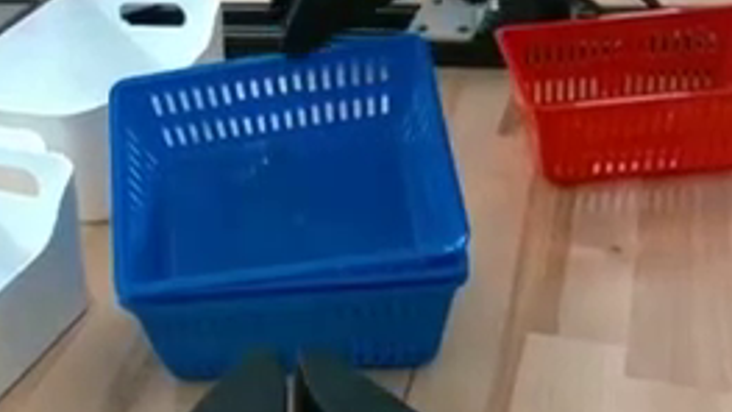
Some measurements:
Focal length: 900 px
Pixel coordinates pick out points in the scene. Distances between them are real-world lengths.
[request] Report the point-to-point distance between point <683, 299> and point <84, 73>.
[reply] 442mm
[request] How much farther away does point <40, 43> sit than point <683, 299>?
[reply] 177mm
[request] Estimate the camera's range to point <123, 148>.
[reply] 420mm
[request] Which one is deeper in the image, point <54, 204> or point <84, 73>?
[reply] Point <84, 73>
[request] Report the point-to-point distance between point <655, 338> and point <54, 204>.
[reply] 304mm
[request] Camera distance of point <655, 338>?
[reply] 436mm
